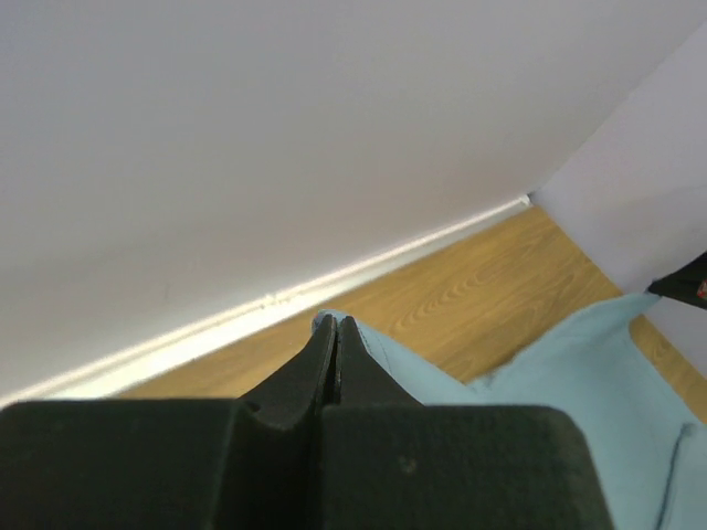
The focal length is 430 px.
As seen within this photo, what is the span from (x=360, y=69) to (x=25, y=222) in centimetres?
18.2

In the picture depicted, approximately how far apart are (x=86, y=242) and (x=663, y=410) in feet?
2.247

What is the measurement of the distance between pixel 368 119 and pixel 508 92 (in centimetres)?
16.5

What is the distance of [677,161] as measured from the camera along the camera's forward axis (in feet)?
2.023

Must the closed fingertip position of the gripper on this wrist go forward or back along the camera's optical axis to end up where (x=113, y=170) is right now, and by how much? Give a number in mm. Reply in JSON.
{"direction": "forward", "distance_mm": 48}

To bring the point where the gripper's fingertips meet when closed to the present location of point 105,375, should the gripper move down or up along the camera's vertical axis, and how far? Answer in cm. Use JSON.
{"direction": "down", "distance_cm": 6.5}

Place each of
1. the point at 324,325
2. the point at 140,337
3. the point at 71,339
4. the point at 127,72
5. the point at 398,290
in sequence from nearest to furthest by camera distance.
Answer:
the point at 324,325 < the point at 127,72 < the point at 71,339 < the point at 140,337 < the point at 398,290

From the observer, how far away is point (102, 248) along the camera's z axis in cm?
23.6

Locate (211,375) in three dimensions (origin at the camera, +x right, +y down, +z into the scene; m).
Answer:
(-0.125, 0.091, 0.372)

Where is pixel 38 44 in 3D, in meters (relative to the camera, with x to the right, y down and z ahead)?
(-0.102, -0.073, 0.138)

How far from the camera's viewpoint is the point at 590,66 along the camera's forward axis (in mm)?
441

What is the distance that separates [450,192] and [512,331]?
193mm

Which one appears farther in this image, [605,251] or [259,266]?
[605,251]

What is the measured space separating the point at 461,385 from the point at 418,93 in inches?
12.08

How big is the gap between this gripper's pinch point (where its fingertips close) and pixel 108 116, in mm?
126

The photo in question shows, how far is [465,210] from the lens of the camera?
609mm

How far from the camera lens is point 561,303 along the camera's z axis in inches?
24.27

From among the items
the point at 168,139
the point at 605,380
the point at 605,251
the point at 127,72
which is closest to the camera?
the point at 127,72

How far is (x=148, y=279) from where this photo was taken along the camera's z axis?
287mm

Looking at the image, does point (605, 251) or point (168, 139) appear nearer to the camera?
point (168, 139)

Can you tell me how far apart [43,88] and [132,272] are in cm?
14.0

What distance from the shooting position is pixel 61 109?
0.159 m

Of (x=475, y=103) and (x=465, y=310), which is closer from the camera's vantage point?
(x=475, y=103)

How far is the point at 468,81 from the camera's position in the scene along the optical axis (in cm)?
31.9

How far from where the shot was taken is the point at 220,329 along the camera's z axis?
399 mm

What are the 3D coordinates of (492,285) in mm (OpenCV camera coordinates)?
(182, 20, 580)

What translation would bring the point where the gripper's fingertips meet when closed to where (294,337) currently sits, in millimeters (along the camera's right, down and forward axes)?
(-54, 47, 274)
